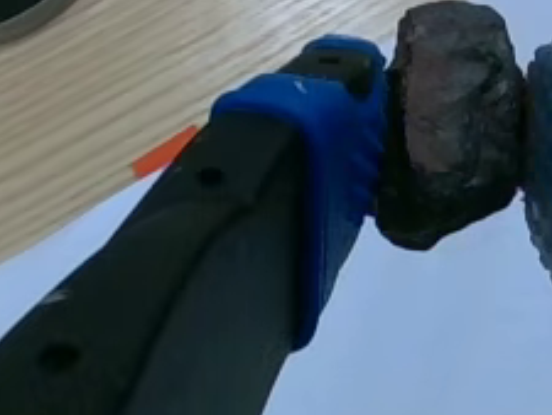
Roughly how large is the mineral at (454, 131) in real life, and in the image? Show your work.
Physical span ≈ 3.4 cm
Edge pixels: (445, 237), (466, 3)
Apparent span = √((466 − 445)² + (237 − 3)²) = 235 px
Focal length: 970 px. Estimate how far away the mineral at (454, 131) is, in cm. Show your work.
Depth = focal length × physical span / apparent span = 970 × 3.4 / 235 = 14.0 cm
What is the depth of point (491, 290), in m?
0.242
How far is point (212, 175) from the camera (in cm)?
10.5
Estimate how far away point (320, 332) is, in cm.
23.7
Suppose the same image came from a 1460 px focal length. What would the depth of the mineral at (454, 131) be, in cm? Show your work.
Depth = focal length × physical span / apparent span = 1460 × 3.4 / 235 = 21.1 cm
